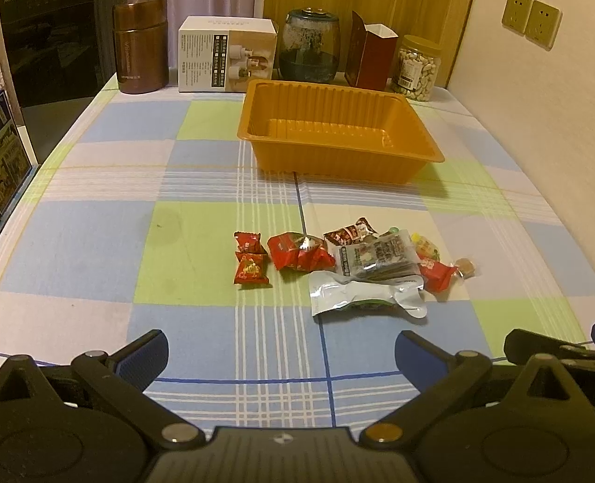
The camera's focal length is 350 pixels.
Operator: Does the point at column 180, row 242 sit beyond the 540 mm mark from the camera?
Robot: no
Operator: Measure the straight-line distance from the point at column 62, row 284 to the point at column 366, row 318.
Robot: That's roughly 30.5 cm.
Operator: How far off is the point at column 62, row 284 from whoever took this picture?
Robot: That's 29.4 cm.
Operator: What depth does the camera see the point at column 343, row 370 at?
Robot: That's 28.1 cm.
